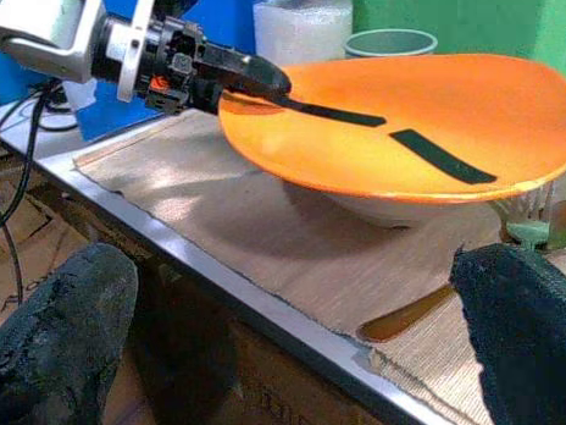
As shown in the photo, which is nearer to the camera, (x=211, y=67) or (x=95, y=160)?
(x=211, y=67)

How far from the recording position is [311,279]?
12.10 inches

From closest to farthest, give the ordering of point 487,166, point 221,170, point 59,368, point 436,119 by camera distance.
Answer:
point 59,368 → point 487,166 → point 436,119 → point 221,170

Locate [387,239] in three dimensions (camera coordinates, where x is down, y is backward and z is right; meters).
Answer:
(0.018, -0.334, 0.069)

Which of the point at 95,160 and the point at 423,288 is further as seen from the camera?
the point at 95,160

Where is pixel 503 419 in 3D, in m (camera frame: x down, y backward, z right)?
(0.034, -0.084, 0.037)

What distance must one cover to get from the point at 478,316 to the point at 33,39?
12.34 inches

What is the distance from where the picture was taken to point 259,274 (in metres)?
0.314

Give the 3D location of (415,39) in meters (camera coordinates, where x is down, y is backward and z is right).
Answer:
(-0.169, -0.492, 0.130)

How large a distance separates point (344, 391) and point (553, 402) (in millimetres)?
242

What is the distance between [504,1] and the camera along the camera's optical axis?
1.513 feet

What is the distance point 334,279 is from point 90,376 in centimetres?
24.0

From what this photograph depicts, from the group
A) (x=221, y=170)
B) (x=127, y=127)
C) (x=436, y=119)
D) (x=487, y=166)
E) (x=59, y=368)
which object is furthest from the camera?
(x=127, y=127)

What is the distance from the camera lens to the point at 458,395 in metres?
0.236

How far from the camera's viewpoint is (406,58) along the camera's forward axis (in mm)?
404

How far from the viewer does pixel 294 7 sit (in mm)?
512

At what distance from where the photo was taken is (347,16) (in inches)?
20.50

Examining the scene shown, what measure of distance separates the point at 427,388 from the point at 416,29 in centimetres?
40.8

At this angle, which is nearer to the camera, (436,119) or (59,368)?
(59,368)

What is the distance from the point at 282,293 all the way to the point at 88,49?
0.658ft

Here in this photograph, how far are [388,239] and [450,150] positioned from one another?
70mm

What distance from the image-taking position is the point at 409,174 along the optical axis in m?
0.289

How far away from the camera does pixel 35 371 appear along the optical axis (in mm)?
62
